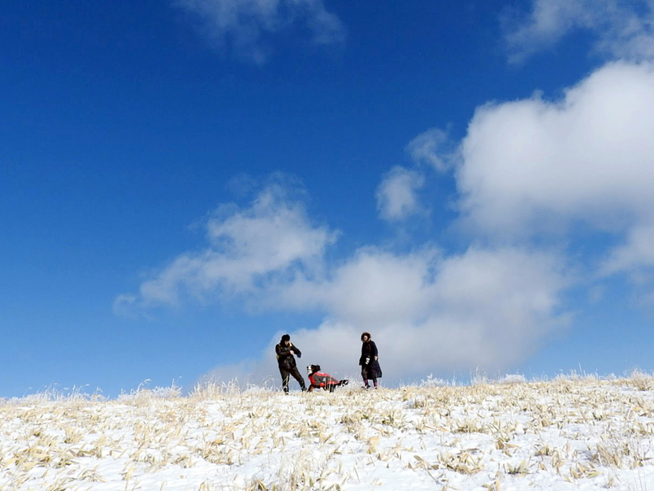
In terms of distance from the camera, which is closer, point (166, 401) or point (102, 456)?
point (102, 456)

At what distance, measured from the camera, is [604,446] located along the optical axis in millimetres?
7450

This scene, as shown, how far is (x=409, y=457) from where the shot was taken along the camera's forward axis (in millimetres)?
7978

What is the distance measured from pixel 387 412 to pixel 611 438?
13.9 feet

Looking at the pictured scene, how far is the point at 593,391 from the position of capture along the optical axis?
42.8 ft

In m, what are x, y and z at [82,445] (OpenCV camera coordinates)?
(-4.02, 3.31, 8.76)

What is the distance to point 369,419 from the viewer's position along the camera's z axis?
34.4ft

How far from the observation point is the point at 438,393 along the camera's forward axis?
13915 millimetres

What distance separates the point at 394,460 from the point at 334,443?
134cm

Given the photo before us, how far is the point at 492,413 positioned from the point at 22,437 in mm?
8908

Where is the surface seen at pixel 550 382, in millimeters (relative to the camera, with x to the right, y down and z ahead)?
(6972, 4299, 16666)

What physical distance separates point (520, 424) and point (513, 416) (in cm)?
94

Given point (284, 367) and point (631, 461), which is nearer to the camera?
point (631, 461)

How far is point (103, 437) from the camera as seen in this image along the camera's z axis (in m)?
8.99

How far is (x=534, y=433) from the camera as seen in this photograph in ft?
28.9

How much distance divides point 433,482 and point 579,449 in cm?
246

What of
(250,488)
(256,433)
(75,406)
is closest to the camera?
(250,488)

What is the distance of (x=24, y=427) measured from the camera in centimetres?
1035

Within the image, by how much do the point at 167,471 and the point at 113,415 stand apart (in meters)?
4.95

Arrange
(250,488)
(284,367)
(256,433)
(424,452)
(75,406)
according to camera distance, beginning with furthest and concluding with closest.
(284,367) > (75,406) > (256,433) > (424,452) > (250,488)

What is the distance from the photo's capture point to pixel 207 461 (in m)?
8.18

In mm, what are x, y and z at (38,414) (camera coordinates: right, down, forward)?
(-6384, 3768, 11792)
